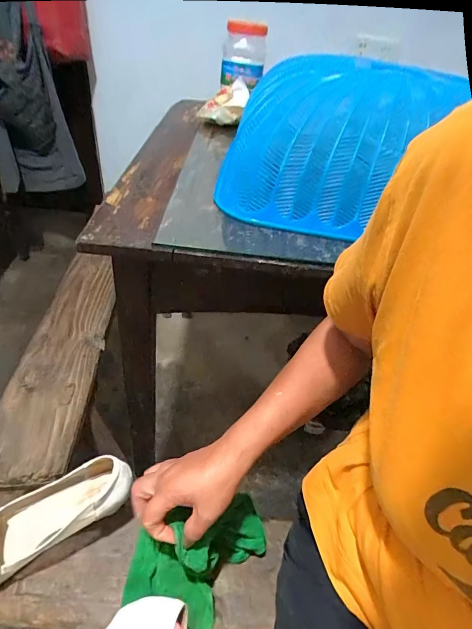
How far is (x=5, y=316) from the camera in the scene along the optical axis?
1422 mm

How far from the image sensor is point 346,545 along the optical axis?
341 millimetres

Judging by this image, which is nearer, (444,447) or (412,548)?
(444,447)

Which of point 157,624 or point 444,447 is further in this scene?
point 157,624

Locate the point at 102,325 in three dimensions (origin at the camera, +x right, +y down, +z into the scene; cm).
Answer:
(-27.1, 2.3, 75.2)

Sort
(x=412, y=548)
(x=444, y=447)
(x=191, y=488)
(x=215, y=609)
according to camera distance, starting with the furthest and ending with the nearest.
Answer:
(x=215, y=609) → (x=191, y=488) → (x=412, y=548) → (x=444, y=447)

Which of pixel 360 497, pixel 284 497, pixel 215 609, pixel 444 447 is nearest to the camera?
pixel 444 447

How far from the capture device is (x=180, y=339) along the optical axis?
1346mm

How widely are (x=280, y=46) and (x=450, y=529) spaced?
972 millimetres

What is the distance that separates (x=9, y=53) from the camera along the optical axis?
116.3 centimetres

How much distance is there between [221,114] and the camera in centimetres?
81.4

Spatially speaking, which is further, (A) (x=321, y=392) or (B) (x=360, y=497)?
(A) (x=321, y=392)

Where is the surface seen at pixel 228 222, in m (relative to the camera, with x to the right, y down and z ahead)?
(-0.010, -0.131, 0.528)

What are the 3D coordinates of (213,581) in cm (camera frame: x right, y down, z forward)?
(-2.9, 34.0, 47.0)

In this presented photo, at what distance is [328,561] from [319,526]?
0.100ft

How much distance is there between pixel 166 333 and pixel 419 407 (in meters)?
1.153

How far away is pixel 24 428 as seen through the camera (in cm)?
56.6

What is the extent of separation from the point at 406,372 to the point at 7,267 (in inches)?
70.53

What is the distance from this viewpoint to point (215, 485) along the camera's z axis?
15.53 inches

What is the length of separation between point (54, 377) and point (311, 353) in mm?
465

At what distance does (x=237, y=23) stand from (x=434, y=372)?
0.825 m

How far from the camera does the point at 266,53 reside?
82.5cm

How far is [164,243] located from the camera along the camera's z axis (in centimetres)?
46.7
